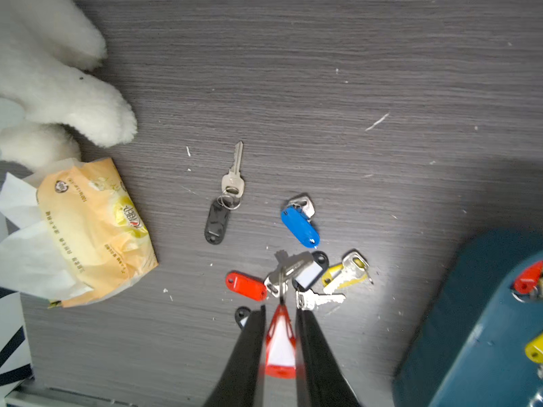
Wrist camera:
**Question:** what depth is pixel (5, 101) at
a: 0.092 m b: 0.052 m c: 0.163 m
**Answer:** c

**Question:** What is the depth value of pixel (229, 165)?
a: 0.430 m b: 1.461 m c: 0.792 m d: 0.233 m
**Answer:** d

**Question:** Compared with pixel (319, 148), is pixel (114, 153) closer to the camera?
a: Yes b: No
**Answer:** b

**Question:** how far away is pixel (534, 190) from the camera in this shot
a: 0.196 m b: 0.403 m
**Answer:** a

